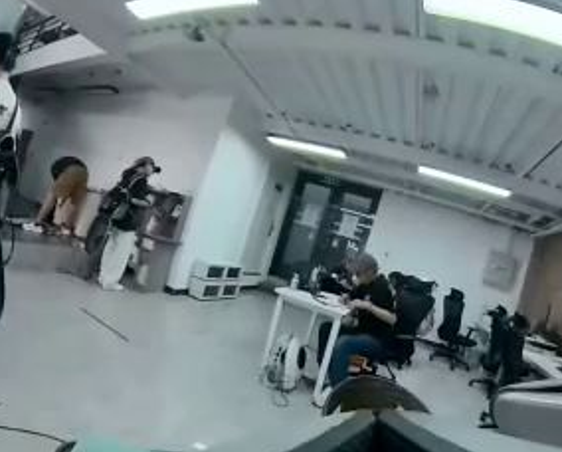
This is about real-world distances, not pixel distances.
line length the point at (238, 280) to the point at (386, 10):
4.07 m
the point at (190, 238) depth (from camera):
4.16 m
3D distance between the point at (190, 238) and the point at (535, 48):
4.19 m
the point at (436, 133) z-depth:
3.18 m
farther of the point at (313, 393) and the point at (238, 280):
The point at (238, 280)
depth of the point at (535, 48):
1.41 m
